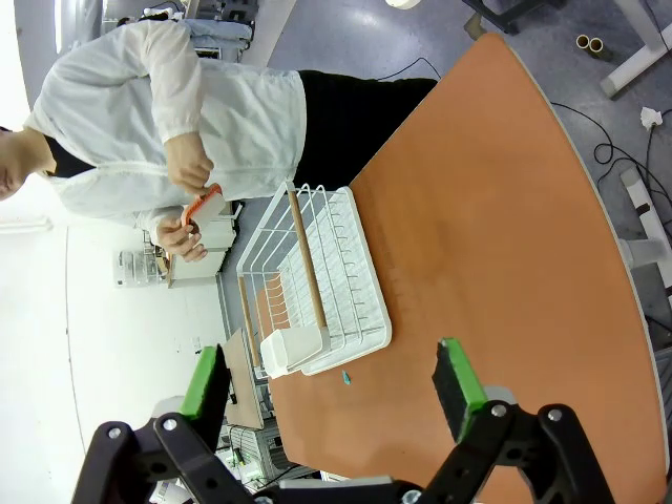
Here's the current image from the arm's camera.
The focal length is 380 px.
Find the distance between the table at (494, 263) and the camera. Answer in a sentence.

The table at (494, 263) sits about 0.456 m away.

Not the pixel distance, the real one: how far is the point at (601, 280) from the basket at (315, 284)? Tell me briefly.

0.414 m

Is the separation between the basket at (315, 284) and the camera under 0.4 m? (Y/N)

N.

Is the point at (601, 280) farther from the camera than the point at (124, 335), or is it the other way around? Answer in a sentence.

It would be the point at (124, 335).

Along the viewing direction, how far away is the point at (172, 69)? Tell me briefly.

Looks like 0.571 m.

Give me the range from the camera to the point at (214, 270). Tell me briefly.

Maybe 5.402 m.

depth from camera for the point at (76, 79)
Answer in a sentence.

The depth is 0.552 m.

